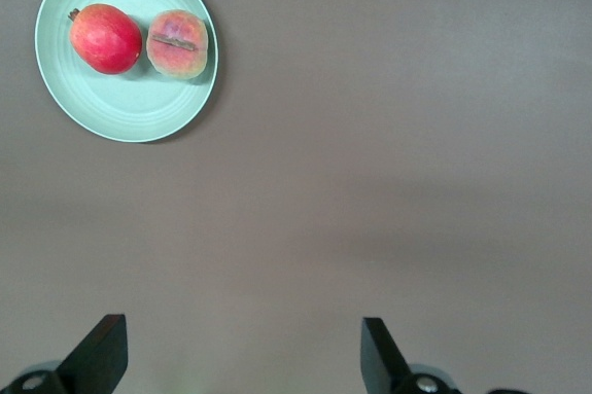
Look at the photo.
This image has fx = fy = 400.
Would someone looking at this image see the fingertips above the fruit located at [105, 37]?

No

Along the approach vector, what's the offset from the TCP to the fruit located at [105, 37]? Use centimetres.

30.8 cm

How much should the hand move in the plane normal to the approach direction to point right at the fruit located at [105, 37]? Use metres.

Left 0.177 m and up 0.187 m

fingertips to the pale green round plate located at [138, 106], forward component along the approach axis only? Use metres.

0.387 m

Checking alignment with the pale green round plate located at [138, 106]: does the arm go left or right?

Left

